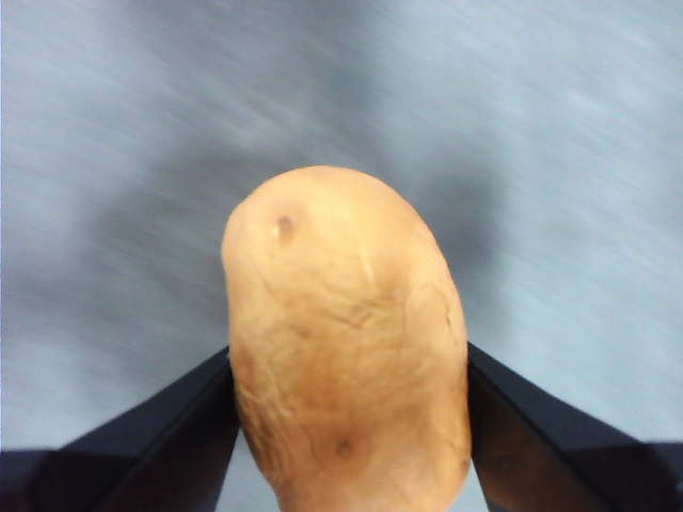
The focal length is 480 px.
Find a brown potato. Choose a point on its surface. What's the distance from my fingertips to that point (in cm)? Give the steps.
Where the fingertips would meet: at (349, 354), depth ≈ 13.3 cm
Brown potato: at (349, 336), depth ≈ 9.1 cm
Ahead = object depth - fingertip depth = 9.1 - 13.3 = -4.2 cm
Right of the fingertips ≈ 0.0 cm
Down from the fingertips ≈ -1.2 cm
Distance = sqrt(ahead^2 + right^2 + down^2) = sqrt((-4.2)^2 + 0.0^2 + (-1.2)^2) = 4.4 cm
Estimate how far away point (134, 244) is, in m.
0.153
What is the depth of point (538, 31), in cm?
17.1
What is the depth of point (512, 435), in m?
0.094
